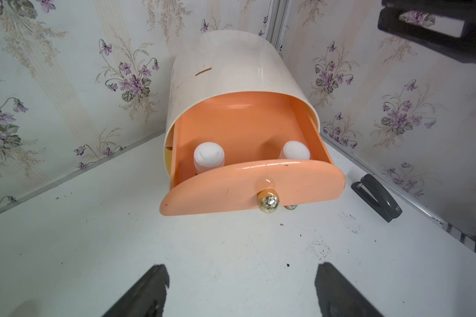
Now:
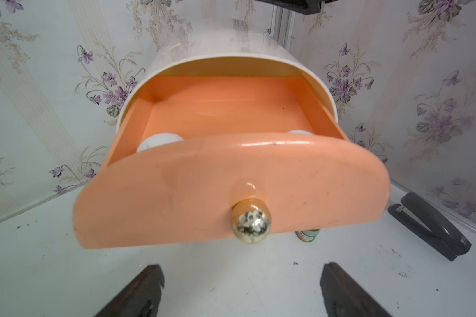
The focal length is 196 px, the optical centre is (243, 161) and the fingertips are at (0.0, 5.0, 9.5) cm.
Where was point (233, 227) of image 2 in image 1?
[259, 204]
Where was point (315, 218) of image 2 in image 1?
[302, 198]
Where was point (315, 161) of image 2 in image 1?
[308, 170]
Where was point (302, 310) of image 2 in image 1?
[285, 255]
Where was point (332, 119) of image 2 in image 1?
[316, 130]
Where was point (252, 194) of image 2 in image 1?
[268, 186]
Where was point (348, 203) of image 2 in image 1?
[323, 189]
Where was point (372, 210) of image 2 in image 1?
[335, 194]
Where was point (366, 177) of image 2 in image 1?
[332, 178]
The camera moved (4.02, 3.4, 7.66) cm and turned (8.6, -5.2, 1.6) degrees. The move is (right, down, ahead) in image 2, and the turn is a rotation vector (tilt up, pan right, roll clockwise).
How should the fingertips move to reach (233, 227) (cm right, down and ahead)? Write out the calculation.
Same point in image 1: (259, 204)
Lens distortion: small
With the camera's turn undone = (259, 204) rotated by (-8.6, 5.2, -1.6) degrees = (280, 236)
Shift in x = 280 - 233 = 47 px
Pixels from centre = 280 - 243 = 37 px
Depth = (focal length * move right - pixels from centre * move ahead) / shift = (196 * 4.02 - 37 * 7.66) / 47 = (787.92 - 283.42) / 47 = 504.5 / 47 = 10.7 cm
Right of the camera: about -0.5 cm
Down from the camera: about 3.4 cm
Offset = (right, down, depth) - fingertips = (-0.5, 3.4, 10.7) - (0.0, 5.0, 9.5) = (-0.5, -1.6, 1.2) cm
Between the fingers? no
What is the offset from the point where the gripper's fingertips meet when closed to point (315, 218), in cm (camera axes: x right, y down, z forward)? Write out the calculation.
Same point in image 1: (302, 198)
Lens distortion: small
With the camera's turn undone = (302, 198) rotated by (-8.6, 5.2, -1.6) degrees = (326, 229)
Shift in x = 326 - 315 = 11 px
Pixels from centre = 326 - 243 = 83 px
Depth = (focal length * move right - pixels from centre * move ahead) / shift = (196 * 4.02 - 83 * 7.66) / 11 = (787.92 - 635.78) / 11 = 152.14 / 11 = 13.8 cm
Right of the camera: about 5.1 cm
Down from the camera: about 3.8 cm
Offset = (right, down, depth) - fingertips = (5.1, 3.8, 13.8) - (0.0, 5.0, 9.5) = (5.1, -1.2, 4.3) cm
Between the fingers? no
